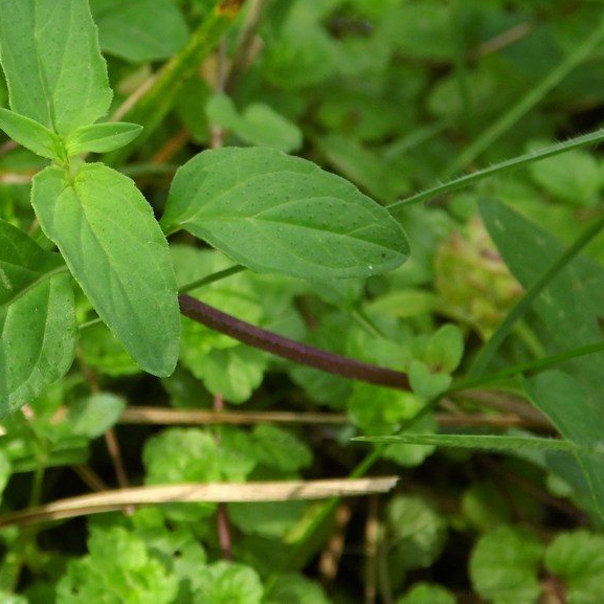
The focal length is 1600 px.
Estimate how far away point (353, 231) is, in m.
0.195
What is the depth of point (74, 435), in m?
0.234
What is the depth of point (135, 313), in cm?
18.6
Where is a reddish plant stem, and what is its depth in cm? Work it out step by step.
Location: (291, 348)
Endpoints: (180, 307), (409, 389)
Apparent size = sqrt((409 - 180)**2 + (389 - 307)**2) = 243 px
True size ~ 3.4 cm
Depth = focal length * true size / apparent size = 1600 * 3.4 / 243 = 22.4 cm
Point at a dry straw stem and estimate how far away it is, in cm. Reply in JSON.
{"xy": [179, 497], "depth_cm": 23.3}
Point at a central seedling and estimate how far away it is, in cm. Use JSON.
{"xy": [93, 228], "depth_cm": 19.3}
